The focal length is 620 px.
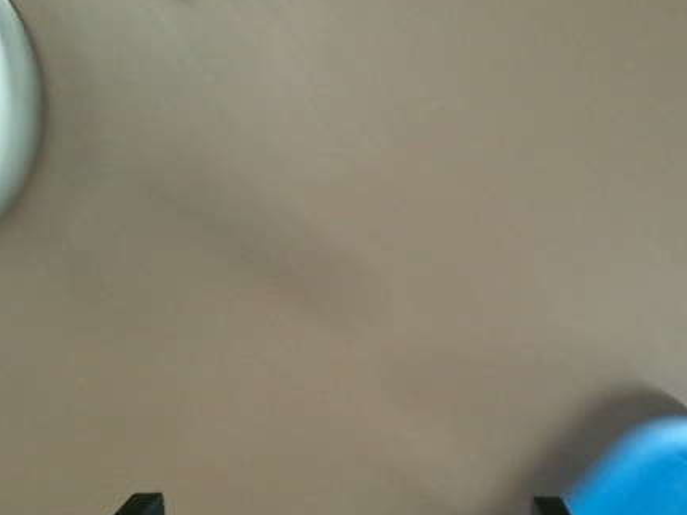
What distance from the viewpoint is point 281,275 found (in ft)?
1.031

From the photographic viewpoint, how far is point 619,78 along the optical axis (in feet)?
0.933

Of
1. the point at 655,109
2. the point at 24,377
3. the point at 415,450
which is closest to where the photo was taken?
the point at 655,109

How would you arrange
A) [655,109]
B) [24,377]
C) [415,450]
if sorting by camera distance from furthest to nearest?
[24,377] → [415,450] → [655,109]

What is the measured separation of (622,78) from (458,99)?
77mm

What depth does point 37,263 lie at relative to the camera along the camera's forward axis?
333 millimetres

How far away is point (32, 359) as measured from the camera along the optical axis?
1.106ft

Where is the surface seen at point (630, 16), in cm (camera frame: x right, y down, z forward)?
(13.3, -11.1, 28.2)

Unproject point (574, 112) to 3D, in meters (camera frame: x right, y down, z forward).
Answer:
(0.109, -0.068, 0.288)

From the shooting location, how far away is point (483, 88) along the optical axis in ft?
0.965

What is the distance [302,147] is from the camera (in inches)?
12.15

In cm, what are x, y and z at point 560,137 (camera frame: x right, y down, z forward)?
(10.3, -5.7, 29.0)

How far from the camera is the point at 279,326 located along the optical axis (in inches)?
12.44

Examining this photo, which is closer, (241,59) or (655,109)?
(655,109)

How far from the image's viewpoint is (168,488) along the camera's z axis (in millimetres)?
331

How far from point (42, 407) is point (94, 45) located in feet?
0.625

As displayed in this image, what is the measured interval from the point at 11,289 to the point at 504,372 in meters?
0.260

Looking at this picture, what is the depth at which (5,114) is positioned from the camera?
308 millimetres

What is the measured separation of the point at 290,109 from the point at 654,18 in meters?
0.175

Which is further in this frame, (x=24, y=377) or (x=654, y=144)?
(x=24, y=377)

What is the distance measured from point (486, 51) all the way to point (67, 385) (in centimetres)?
27.4

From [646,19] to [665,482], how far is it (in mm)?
222
